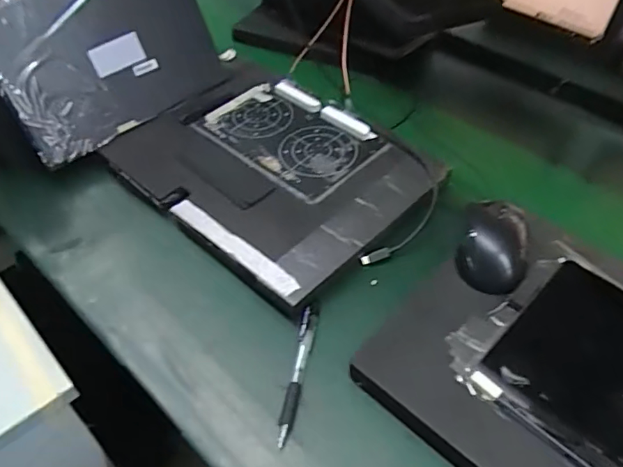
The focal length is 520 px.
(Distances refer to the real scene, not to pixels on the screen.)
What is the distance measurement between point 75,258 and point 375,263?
30.7 cm

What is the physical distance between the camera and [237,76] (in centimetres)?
71.2

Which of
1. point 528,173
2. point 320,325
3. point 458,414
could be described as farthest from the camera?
point 528,173

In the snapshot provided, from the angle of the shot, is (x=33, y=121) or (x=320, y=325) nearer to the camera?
(x=320, y=325)

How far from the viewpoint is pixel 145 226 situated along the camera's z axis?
568mm

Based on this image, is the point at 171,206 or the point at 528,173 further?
the point at 528,173

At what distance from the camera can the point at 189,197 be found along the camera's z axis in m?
0.546

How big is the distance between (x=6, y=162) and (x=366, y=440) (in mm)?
497

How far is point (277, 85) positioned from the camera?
65.7cm

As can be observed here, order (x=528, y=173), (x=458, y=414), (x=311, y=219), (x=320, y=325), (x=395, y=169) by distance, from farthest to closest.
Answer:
(x=528, y=173)
(x=395, y=169)
(x=311, y=219)
(x=320, y=325)
(x=458, y=414)

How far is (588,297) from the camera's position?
0.611 meters

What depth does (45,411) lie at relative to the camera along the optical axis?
550 mm

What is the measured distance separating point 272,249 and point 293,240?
2.4cm

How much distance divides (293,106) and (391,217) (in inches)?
7.83

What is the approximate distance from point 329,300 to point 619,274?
0.282m

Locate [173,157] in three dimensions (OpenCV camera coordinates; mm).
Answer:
(-153, -84, 577)

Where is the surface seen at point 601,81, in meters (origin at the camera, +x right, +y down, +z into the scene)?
(0.471, -0.248, 0.845)

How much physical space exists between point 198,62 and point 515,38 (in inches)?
20.90

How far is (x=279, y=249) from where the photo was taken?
50.5cm

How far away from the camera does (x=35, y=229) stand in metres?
0.543

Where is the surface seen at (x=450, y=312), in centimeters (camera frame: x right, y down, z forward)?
(12.4, 7.0, 46.2)

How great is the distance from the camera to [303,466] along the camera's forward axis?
1.307 ft
